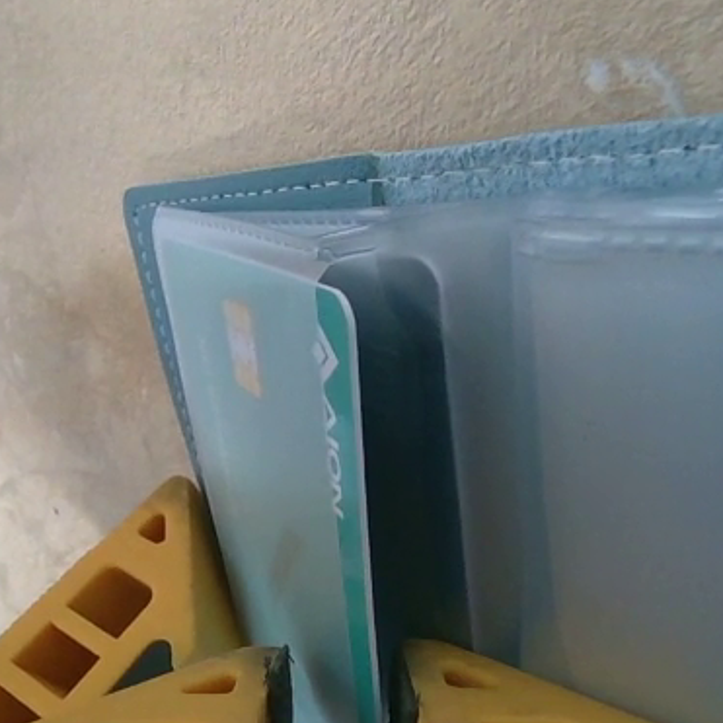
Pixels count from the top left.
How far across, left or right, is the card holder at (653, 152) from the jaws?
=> 0.026 m right.
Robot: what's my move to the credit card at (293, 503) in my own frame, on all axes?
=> 0.006 m left / 0.021 m up / 0.006 m forward.
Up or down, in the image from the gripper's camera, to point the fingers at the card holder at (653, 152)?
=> Up.
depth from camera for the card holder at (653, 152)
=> About 0.063 m.
